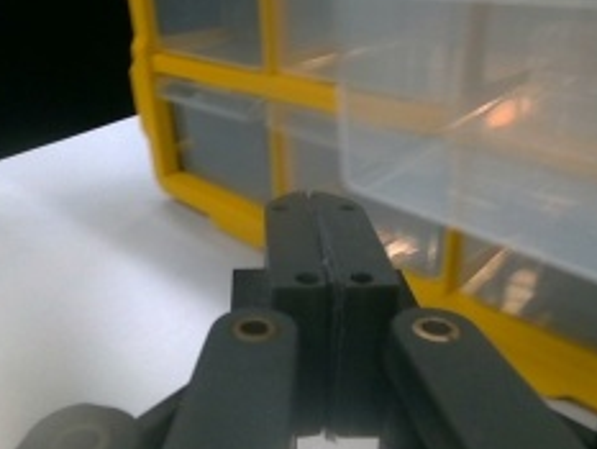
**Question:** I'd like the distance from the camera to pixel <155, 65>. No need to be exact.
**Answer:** 393 mm

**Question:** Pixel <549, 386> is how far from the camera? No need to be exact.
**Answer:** 254 mm

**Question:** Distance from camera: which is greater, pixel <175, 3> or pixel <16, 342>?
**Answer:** pixel <175, 3>

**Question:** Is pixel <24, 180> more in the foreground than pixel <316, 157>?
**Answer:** no

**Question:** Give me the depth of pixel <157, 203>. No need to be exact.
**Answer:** 446 mm

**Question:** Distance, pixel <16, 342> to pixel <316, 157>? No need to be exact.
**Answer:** 199 mm

